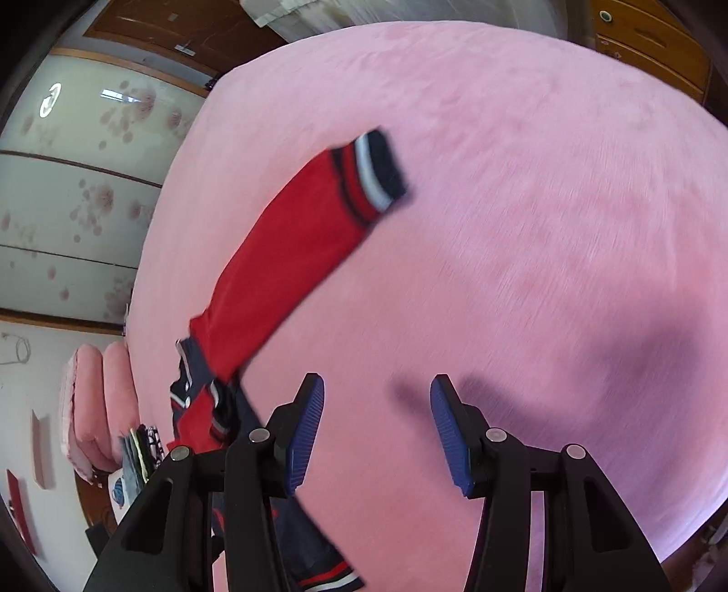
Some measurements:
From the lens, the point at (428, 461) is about 164 mm away.
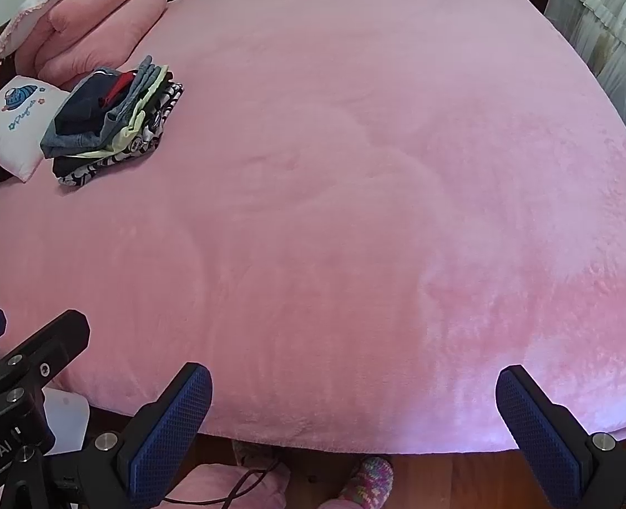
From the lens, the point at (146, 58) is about 719 mm away.
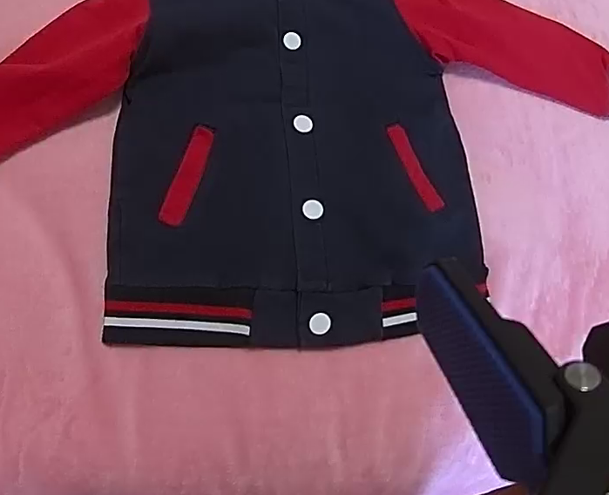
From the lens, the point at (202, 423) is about 410 mm away.
